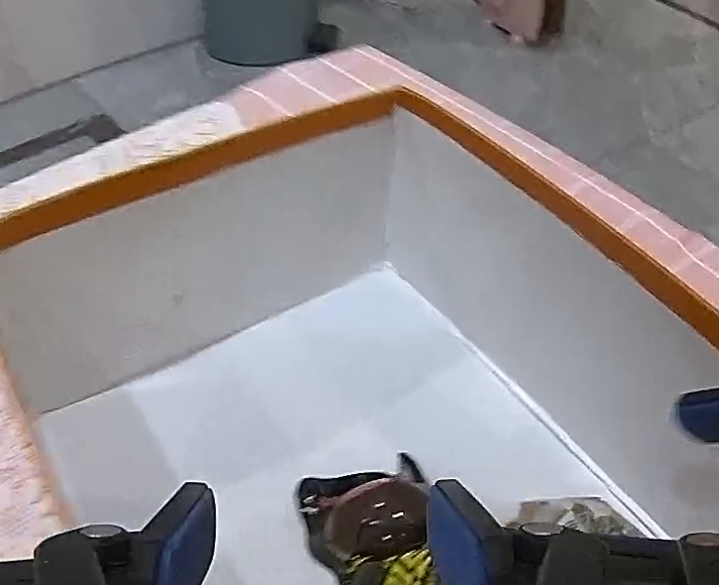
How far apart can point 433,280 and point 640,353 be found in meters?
0.131

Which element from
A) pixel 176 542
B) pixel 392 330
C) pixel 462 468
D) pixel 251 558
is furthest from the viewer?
pixel 392 330

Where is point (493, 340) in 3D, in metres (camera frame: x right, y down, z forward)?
(0.064, 0.022, 0.354)

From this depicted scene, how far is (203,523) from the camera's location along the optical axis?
0.124 metres

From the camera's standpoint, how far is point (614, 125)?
4.481ft

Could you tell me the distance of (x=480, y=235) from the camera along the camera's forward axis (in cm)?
33.7

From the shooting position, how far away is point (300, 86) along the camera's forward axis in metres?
0.576

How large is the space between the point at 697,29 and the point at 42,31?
1610 mm

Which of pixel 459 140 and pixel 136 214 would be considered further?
pixel 459 140

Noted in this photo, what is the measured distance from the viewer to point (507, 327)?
344 millimetres

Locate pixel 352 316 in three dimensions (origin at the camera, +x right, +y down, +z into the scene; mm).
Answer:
(-4, 12, 380)

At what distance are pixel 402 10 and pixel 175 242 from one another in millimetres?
1549

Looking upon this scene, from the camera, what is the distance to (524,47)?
159.8 cm

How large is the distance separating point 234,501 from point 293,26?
1320 mm

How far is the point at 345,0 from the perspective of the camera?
1750mm

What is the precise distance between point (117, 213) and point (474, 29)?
1518 millimetres

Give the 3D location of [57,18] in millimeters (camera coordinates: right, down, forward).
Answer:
(-585, -544, 1327)

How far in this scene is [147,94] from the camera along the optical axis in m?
1.394

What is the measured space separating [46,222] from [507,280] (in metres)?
0.196

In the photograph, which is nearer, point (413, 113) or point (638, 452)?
point (638, 452)

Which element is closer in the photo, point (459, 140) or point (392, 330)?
point (459, 140)

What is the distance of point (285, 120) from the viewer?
12.26 inches

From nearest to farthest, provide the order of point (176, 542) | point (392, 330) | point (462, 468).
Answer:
1. point (176, 542)
2. point (462, 468)
3. point (392, 330)
